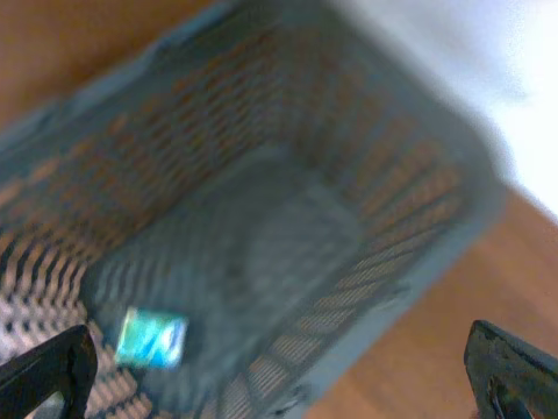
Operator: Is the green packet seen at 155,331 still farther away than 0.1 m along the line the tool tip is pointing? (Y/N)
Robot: Y
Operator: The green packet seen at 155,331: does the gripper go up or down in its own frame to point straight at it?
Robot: down
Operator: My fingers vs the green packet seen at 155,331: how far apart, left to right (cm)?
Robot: left by 15.5 cm
